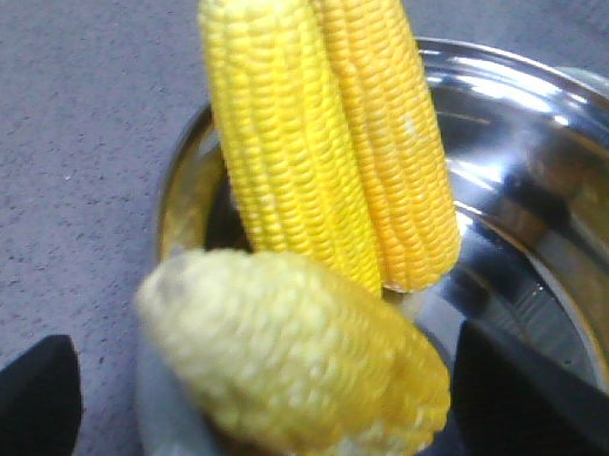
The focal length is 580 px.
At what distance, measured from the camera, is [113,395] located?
0.29 metres

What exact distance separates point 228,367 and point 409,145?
0.535ft

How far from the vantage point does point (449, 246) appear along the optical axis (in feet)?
0.90

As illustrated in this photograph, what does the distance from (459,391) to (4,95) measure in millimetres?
399

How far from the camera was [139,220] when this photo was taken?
362mm

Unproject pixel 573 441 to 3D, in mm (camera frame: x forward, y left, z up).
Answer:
(84, -37, -29)

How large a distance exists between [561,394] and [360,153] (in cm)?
16.6

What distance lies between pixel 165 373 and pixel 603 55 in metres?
0.58

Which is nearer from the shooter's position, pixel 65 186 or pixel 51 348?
pixel 51 348

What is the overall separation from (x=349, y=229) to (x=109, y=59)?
12.49 inches

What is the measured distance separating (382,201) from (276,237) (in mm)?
61

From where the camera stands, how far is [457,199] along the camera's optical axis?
0.34 meters

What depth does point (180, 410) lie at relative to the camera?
0.17m

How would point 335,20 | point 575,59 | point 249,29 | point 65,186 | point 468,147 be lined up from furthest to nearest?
point 575,59 > point 65,186 > point 468,147 > point 335,20 > point 249,29

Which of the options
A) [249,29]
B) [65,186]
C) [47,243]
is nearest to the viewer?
[249,29]

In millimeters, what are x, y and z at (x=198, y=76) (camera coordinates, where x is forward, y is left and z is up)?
(463, 86, 122)

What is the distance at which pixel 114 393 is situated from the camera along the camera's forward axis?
29.1 centimetres

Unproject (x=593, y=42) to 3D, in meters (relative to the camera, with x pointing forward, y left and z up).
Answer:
(0.604, -0.287, 0.186)

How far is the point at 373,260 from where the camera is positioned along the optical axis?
0.818 ft

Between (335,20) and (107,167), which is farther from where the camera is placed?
(107,167)

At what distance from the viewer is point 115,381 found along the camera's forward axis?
11.63 inches

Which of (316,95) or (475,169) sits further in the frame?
(475,169)

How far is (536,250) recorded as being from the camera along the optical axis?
0.32 meters
